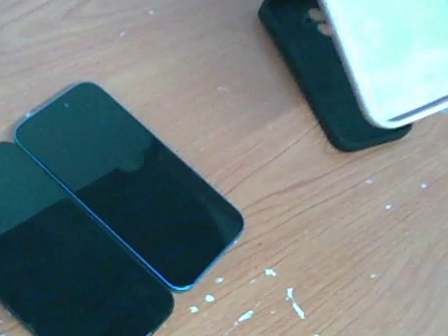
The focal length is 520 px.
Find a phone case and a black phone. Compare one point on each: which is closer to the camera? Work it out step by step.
Phone case: at (296, 25), depth ≈ 43.1 cm
Black phone: at (38, 252), depth ≈ 29.1 cm
Comparison: 29.1 < 43.1
Closer to the camera: black phone
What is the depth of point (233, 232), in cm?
32.9
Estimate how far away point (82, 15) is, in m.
0.38
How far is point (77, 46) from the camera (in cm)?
37.0
